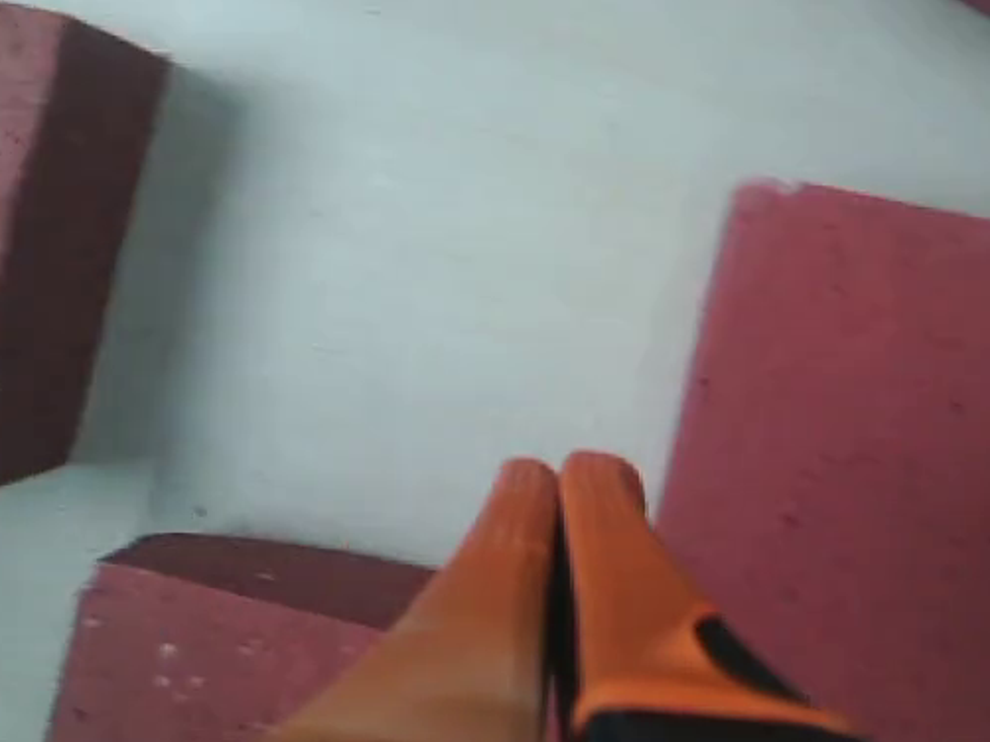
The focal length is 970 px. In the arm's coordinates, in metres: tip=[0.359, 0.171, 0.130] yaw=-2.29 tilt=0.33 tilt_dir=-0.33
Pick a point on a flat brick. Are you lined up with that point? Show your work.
Flat brick: pixel (923, 492)
Where the gripper would land: (624, 364)
Error right in the image: about 0.068 m
Error up in the image: about -0.019 m
Image right, in the arm's axes = (cos(yaw), sin(yaw)) = (cos(-2.29), sin(-2.29)) = (-0.659, -0.752)
Image up, in the arm's axes = (-sin(yaw), cos(yaw)) = (0.752, -0.659)
Move = error right * image right + error up * image up = 0.068 * (-0.659, -0.752) + (-0.019) * (0.752, -0.659) = (-0.059, -0.039) m
New position = tip + move = (0.359, 0.171) + (-0.059, -0.039) = (0.300, 0.132) m
Distance to move = sqrt((-0.059)^2 + (-0.039)^2) = 0.071 m
Lined up (within 0.02 m)? 0.071 >= 0.02, so no
